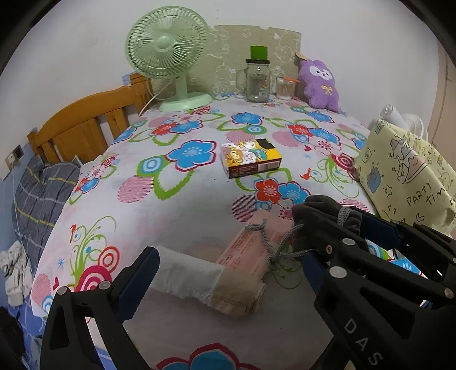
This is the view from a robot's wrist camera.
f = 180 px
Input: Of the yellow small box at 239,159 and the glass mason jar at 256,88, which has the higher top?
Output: the glass mason jar
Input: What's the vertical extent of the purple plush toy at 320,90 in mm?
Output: approximately 149 millimetres
